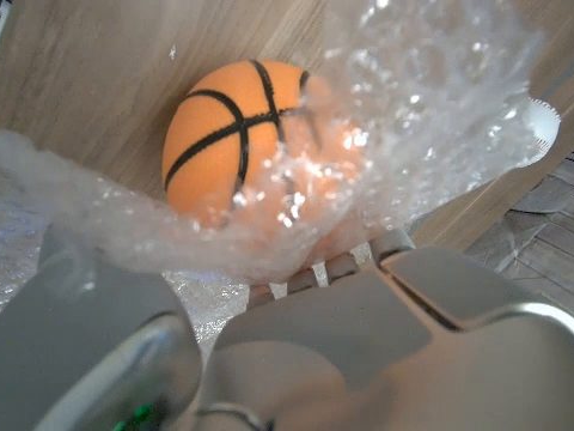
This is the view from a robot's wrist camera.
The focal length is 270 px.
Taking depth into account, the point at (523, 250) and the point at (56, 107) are 71.6 cm apart.
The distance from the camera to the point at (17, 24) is 11.9 cm.
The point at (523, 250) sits 54.5 cm from the camera.
